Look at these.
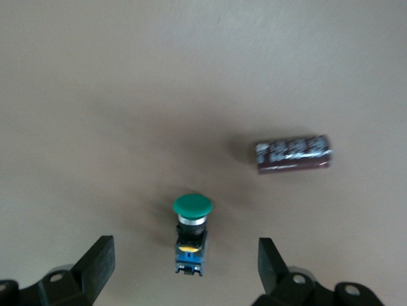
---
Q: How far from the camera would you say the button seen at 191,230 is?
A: I'd estimate 0.238 m.
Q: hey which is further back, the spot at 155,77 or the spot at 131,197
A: The spot at 131,197 lies farther out.
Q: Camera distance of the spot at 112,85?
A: 0.238 m from the camera.
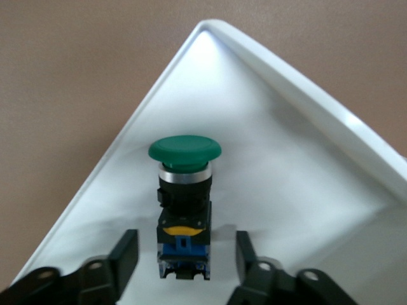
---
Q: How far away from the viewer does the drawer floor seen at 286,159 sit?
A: Looks like 0.184 m.
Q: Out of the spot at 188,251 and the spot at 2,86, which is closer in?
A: Should be the spot at 188,251.
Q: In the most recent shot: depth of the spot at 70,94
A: Approximately 0.218 m.
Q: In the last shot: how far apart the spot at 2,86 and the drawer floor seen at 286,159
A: Just about 0.253 m.
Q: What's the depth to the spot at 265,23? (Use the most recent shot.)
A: Depth: 0.197 m.
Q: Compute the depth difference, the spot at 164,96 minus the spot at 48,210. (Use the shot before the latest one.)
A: Approximately -0.059 m.
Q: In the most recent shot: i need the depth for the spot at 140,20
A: About 0.199 m.
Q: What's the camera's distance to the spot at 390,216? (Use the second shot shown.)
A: 0.186 m from the camera.
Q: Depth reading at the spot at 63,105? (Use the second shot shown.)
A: Its depth is about 0.221 m.
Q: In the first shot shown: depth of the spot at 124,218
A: It's roughly 0.283 m from the lens.
